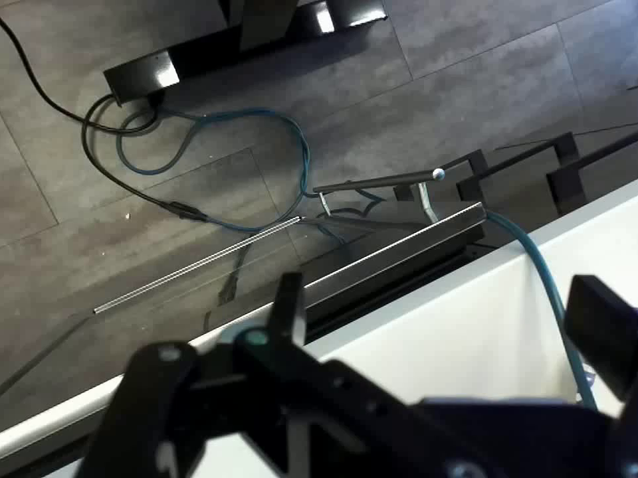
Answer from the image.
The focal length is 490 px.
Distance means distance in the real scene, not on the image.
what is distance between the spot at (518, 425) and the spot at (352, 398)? 3.1 cm
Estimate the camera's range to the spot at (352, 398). 8.8 cm
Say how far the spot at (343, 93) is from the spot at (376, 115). 10.8 cm
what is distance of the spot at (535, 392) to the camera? 40.5 cm
